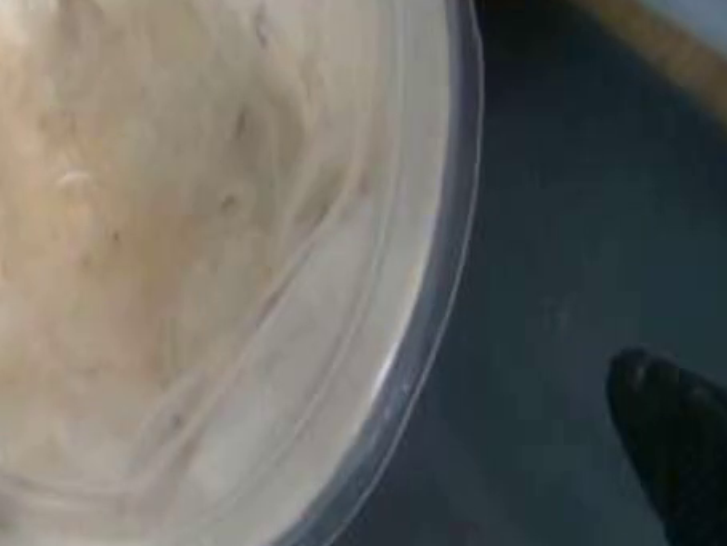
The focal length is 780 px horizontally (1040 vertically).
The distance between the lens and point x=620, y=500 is 15.7 centimeters.
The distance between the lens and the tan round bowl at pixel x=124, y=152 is 21.1 centimeters.
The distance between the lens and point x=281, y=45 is 18.2 centimeters.
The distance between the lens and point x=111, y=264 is 19.6 centimeters.
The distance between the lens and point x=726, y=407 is 10.4 centimeters.
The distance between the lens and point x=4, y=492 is 13.1 centimeters.
